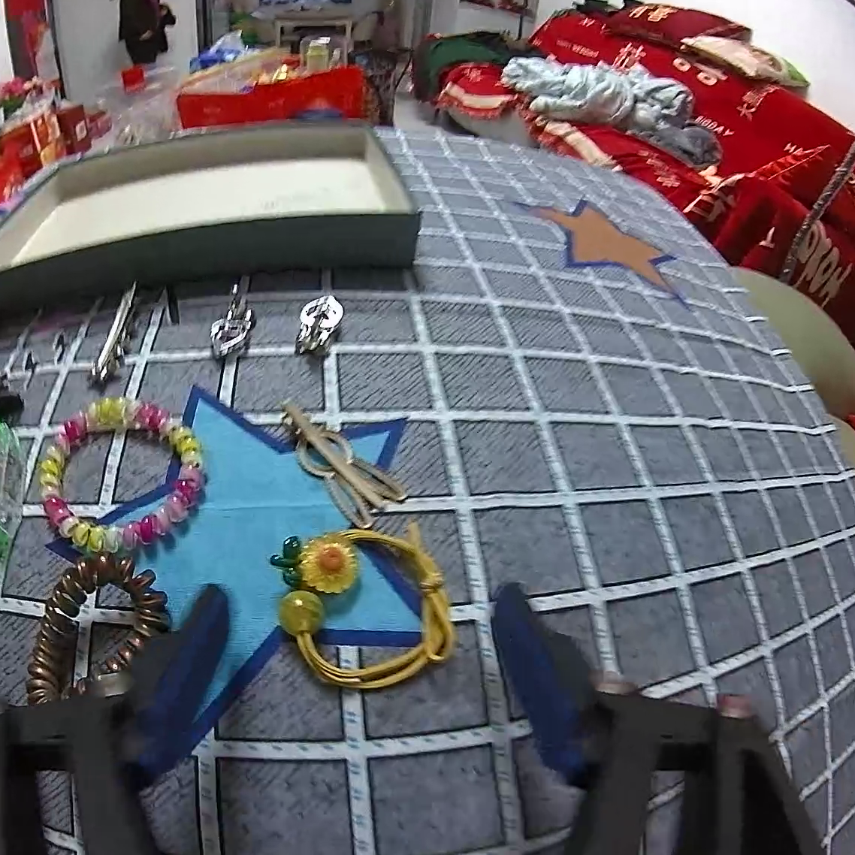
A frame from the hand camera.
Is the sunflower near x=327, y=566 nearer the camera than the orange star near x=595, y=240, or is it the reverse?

the sunflower

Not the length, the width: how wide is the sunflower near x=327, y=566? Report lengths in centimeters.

roughly 1.8 centimeters

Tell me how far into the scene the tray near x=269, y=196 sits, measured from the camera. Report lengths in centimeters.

roughly 28.3 centimeters

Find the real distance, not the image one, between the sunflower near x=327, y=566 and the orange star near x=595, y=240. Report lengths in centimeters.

roughly 32.2 centimeters

